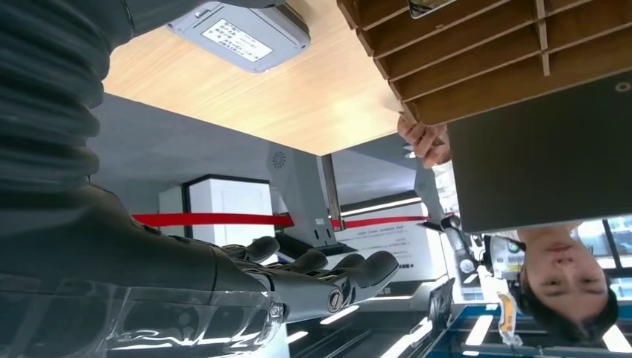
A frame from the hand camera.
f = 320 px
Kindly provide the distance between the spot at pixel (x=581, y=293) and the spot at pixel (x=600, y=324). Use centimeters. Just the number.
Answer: 7.5
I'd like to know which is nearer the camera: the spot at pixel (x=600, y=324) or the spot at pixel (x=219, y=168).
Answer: spot at pixel (x=600, y=324)
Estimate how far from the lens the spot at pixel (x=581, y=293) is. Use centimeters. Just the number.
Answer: 69.9
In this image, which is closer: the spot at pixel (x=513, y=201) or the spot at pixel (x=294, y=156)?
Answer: spot at pixel (x=513, y=201)
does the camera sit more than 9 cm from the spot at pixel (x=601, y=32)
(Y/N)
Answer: Y
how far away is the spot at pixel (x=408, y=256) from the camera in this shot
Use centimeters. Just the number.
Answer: 643.8
